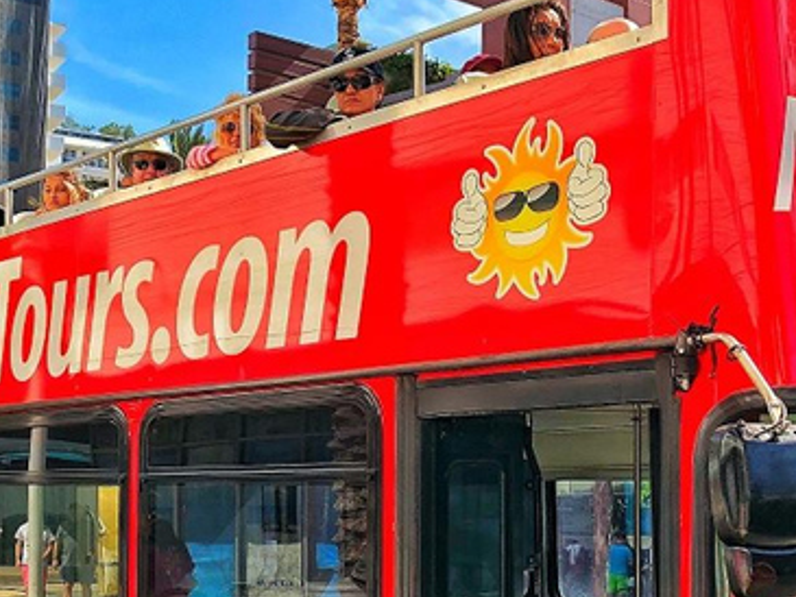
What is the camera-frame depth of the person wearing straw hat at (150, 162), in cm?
585.9
